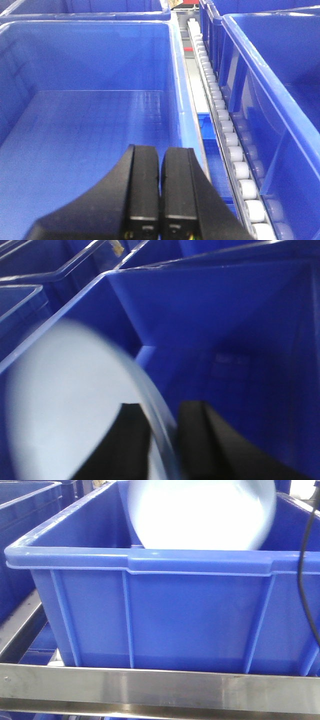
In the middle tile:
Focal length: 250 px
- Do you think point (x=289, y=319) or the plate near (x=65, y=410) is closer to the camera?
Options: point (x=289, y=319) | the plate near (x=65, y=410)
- the plate near (x=65, y=410)
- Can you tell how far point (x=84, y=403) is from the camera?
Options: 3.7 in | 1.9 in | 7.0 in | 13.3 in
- 7.0 in
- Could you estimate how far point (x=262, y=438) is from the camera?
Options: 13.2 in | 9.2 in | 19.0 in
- 13.2 in
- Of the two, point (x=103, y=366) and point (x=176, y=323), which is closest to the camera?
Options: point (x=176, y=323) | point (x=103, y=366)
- point (x=103, y=366)
